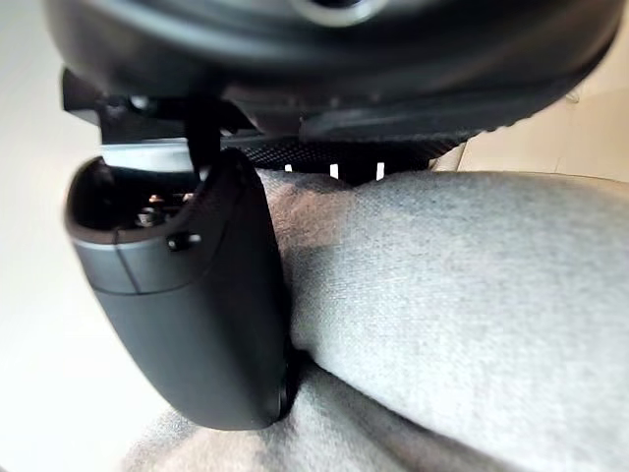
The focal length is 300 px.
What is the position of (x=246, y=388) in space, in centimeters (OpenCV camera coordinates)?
(-1.7, 3.4, 6.8)

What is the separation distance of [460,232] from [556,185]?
0.84 inches

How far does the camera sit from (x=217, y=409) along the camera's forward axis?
2.79 inches

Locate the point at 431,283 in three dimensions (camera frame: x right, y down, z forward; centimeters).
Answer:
(2.3, 0.9, 6.3)

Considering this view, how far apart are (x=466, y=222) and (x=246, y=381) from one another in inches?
2.36

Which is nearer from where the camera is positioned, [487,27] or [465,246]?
[487,27]

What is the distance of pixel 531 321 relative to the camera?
56 millimetres

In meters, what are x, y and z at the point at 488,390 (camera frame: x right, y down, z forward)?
(0.033, 0.029, 0.058)

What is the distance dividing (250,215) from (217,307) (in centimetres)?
1.9

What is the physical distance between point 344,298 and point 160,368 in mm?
41

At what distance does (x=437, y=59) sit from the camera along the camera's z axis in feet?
0.145

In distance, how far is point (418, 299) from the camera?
0.063 m

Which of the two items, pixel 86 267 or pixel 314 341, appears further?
pixel 314 341

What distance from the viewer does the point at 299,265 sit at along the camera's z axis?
0.243ft

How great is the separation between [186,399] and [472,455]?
0.064m

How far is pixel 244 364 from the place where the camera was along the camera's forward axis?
6.5cm

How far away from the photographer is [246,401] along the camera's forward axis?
0.230 feet

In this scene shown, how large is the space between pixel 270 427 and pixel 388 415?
31mm

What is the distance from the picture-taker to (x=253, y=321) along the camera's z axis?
0.064m

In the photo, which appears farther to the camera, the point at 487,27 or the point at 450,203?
the point at 450,203

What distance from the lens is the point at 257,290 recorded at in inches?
2.54
